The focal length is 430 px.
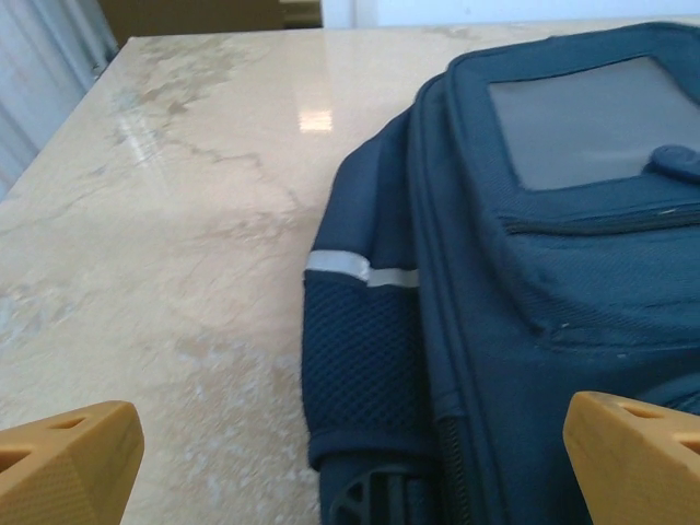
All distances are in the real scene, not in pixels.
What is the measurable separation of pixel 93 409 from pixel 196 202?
190mm

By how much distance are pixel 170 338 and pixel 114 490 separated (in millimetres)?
123

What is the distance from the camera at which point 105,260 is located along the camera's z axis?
9.26 inches

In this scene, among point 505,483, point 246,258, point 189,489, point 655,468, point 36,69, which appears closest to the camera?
point 655,468

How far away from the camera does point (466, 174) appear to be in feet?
0.588

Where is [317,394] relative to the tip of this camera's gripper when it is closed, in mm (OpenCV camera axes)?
(-12, 10, 50)

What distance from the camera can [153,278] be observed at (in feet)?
0.738

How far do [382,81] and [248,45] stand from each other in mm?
140

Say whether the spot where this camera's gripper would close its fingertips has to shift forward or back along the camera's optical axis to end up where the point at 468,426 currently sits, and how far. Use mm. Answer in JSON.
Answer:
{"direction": "forward", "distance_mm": 30}

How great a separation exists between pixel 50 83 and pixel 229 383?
0.347 m

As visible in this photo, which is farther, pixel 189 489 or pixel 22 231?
pixel 22 231

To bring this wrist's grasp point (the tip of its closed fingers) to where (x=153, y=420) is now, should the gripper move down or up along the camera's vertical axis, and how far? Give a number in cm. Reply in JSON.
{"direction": "down", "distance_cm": 3.1}

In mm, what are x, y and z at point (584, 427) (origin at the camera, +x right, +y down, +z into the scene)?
(49, 34, 87)

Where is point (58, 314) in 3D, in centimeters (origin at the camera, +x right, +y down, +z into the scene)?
(-14.5, 2.6, 21.4)

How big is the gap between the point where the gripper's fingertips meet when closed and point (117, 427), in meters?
0.049

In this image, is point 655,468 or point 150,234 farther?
point 150,234

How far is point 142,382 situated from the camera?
0.189m

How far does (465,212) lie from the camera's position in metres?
0.171

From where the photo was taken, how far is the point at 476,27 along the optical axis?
381mm

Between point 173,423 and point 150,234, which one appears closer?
point 173,423

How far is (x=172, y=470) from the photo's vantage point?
16.5cm

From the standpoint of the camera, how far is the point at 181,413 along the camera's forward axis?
0.179m

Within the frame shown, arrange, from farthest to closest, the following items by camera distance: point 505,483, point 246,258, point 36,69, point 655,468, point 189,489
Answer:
point 36,69
point 246,258
point 189,489
point 505,483
point 655,468

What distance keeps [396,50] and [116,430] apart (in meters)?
0.360

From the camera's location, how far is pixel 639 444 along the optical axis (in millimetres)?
71

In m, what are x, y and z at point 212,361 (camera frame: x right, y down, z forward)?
(-0.060, 0.045, 0.193)

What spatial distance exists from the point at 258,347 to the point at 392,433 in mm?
84
